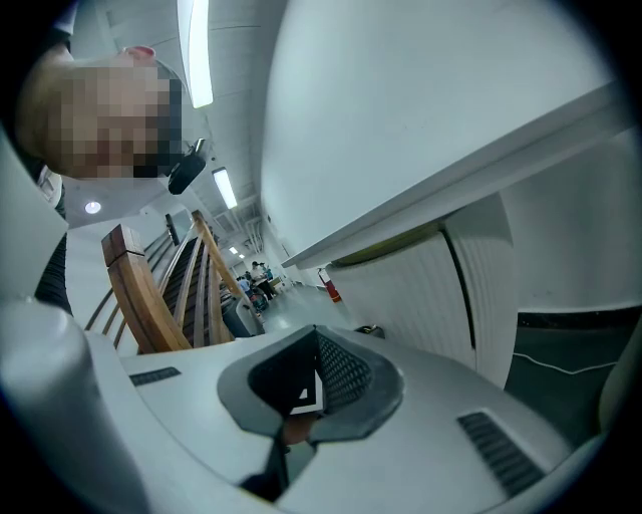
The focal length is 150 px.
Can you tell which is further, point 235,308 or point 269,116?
point 235,308

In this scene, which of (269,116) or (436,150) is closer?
(436,150)

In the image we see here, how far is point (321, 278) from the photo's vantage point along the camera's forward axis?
190.4 cm

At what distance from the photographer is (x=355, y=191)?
904 millimetres

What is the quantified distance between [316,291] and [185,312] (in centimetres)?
227.6

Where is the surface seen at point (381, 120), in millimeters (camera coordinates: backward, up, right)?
(-517, 580, 264)

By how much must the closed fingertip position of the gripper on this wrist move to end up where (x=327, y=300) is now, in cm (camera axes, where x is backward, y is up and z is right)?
(-214.2, -68.4, 9.3)

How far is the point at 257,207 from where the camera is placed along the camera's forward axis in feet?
12.543

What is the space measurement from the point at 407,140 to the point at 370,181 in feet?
0.987

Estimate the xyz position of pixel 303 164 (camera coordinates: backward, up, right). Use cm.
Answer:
(-122.2, 78.0, -16.3)

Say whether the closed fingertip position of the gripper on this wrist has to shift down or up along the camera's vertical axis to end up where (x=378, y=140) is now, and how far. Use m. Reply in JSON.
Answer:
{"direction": "up", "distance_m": 0.579}

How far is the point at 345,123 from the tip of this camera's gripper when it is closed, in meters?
0.950

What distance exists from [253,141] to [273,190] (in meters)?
0.811

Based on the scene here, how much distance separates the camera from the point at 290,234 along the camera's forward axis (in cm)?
268.0

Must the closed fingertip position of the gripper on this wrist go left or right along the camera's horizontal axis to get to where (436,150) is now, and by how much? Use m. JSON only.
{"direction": "right", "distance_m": 0.433}

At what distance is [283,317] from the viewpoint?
2.483 metres

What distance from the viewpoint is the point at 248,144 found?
195.4 centimetres

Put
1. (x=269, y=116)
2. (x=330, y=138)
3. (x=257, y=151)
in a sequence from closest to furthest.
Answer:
(x=330, y=138)
(x=269, y=116)
(x=257, y=151)

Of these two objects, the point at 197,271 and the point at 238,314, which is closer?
the point at 197,271

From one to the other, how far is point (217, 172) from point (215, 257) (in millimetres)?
1412

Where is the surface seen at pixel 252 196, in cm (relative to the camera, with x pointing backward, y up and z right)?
(-316.4, 128.2, -158.7)

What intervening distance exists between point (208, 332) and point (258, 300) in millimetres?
2771

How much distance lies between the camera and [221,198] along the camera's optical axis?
282.4cm

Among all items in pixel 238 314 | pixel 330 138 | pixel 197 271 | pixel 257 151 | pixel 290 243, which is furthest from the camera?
pixel 290 243

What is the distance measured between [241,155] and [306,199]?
5.525 ft

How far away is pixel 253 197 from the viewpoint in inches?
126.04

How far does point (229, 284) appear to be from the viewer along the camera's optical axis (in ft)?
7.807
